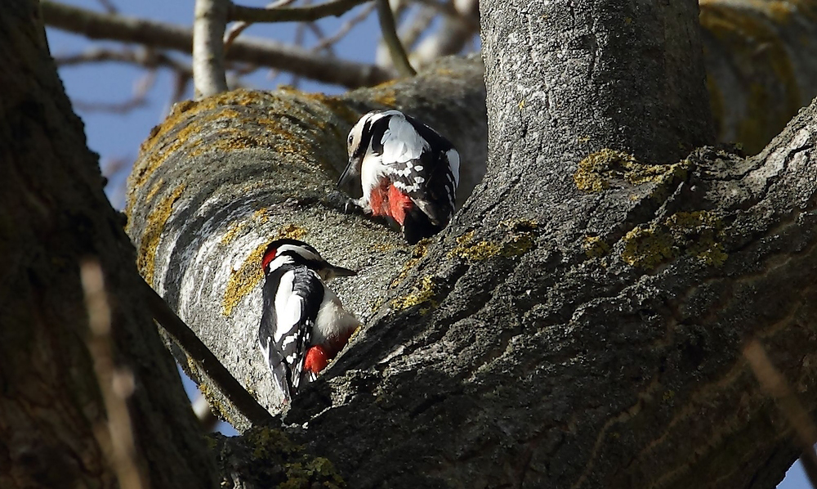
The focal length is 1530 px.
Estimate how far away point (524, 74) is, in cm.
177.3
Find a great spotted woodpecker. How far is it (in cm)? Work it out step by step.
Position in the image: (301, 314)
Edge pixels: (289, 401), (297, 240)
Apparent span = √((297 − 289)² + (401 − 240)²) = 161 px
Physical span ≈ 21.1 cm
Distance from the camera = focal length × physical span ÷ apparent span = 1530 × 21.1 ÷ 161 = 200.5 cm
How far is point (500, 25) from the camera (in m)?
1.83
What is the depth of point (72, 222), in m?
1.21
